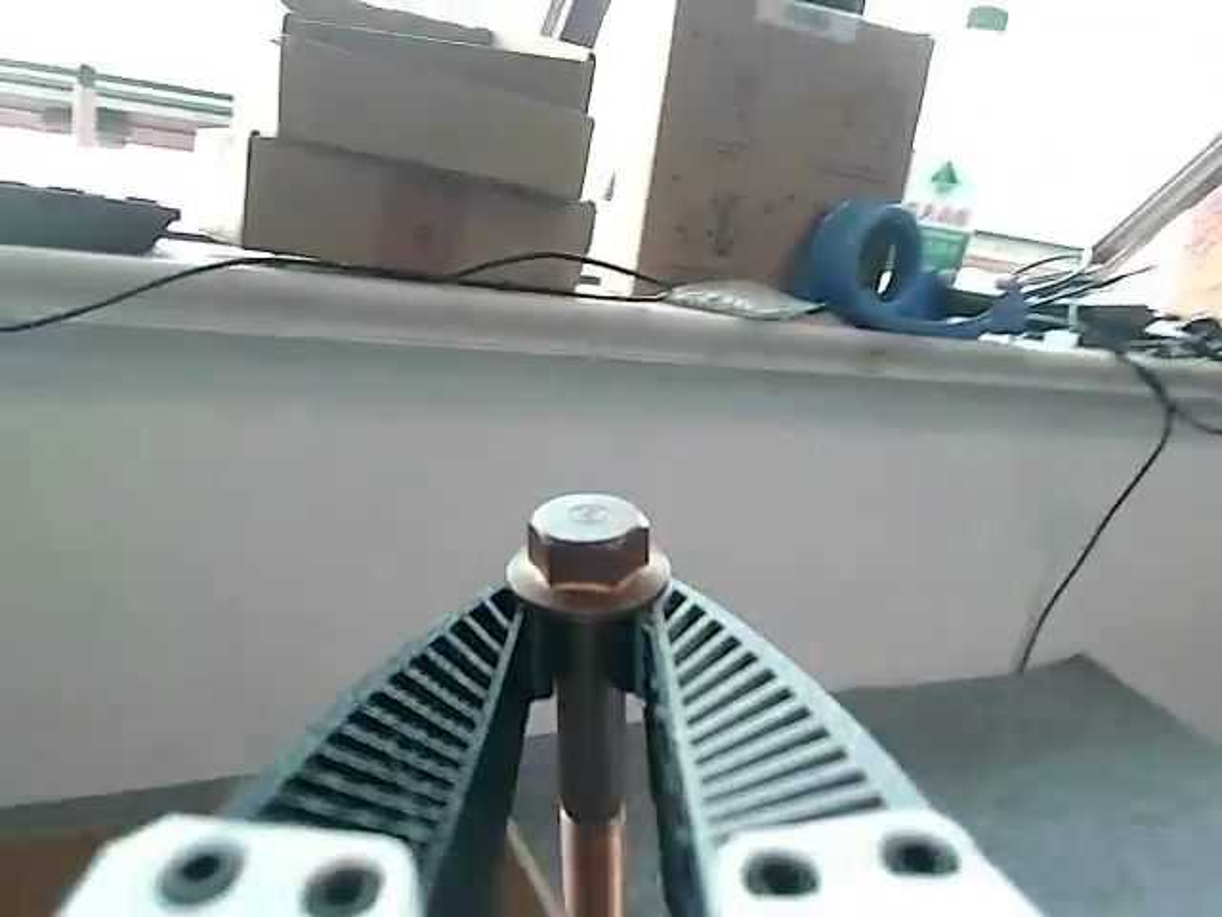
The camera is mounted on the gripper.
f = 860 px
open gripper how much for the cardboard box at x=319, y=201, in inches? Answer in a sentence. The width across the cardboard box at x=319, y=201 works out to 1.8 inches.
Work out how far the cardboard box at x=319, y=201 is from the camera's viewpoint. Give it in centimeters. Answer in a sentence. Measured from the camera, the cardboard box at x=319, y=201 is 37.9 centimeters away.
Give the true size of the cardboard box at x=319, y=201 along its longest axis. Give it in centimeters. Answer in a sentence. Lengthwise, the cardboard box at x=319, y=201 comes in at around 16.3 centimeters.
